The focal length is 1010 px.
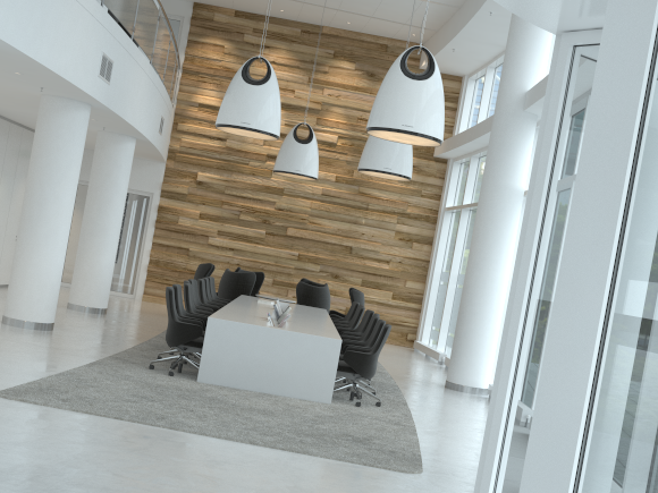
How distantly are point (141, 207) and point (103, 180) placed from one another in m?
5.35

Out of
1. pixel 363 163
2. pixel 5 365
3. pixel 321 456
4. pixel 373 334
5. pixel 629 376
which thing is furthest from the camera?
pixel 363 163

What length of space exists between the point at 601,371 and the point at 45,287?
38.2 feet

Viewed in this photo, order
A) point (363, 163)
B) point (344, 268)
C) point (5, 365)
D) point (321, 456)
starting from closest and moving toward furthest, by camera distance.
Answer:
point (321, 456) < point (5, 365) < point (363, 163) < point (344, 268)

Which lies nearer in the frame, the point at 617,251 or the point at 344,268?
the point at 617,251

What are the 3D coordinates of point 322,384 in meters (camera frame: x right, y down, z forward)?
(-0.07, 1.54, 11.13)

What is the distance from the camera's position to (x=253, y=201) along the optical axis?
2245 centimetres

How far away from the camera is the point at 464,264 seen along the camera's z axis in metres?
20.2

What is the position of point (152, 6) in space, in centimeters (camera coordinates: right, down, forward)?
(-273, -372, 1584)

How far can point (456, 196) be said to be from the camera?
21969 mm

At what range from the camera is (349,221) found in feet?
73.5

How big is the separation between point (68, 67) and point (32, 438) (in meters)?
5.83

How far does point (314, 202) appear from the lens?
22399mm

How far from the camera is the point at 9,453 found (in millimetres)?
6469

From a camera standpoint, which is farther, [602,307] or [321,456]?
[321,456]

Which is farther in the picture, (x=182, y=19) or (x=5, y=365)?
(x=182, y=19)

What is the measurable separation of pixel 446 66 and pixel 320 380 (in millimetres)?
12124

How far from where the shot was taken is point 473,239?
1516 cm

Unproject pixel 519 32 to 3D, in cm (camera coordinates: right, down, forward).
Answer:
(284, -320, 1506)

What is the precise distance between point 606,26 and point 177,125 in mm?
20071

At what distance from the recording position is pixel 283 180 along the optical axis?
2243cm

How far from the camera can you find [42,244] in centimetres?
1344

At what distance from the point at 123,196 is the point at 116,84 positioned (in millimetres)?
3782
